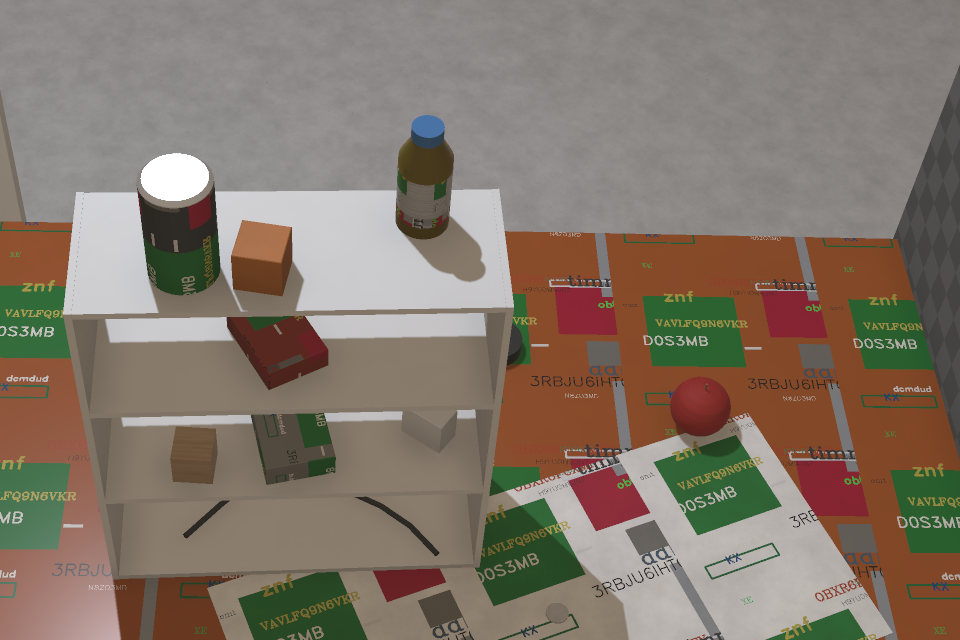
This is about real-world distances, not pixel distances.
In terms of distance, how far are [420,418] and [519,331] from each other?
35.1 centimetres

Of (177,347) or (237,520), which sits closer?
(177,347)

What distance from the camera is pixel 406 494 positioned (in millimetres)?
1717

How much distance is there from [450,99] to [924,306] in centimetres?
154.7

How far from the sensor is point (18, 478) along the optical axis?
6.144ft

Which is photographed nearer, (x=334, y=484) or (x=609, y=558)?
(x=334, y=484)

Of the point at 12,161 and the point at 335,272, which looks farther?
the point at 12,161

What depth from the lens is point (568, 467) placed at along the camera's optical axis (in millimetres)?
1938

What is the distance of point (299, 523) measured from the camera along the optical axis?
1851 millimetres

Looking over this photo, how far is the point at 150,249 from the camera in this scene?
1442 millimetres

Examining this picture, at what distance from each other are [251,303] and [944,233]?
97.8 centimetres

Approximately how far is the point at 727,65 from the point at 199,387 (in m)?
2.241

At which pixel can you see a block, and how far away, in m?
(194,455), 1.673 m

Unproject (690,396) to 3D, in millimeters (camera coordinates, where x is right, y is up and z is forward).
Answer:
(250, -91, 1940)

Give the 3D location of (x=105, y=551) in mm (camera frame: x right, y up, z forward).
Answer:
(-417, -258, 1818)

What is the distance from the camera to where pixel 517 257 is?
7.062 feet

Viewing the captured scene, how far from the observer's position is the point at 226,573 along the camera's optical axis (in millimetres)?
1805

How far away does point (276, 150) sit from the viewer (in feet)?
10.874
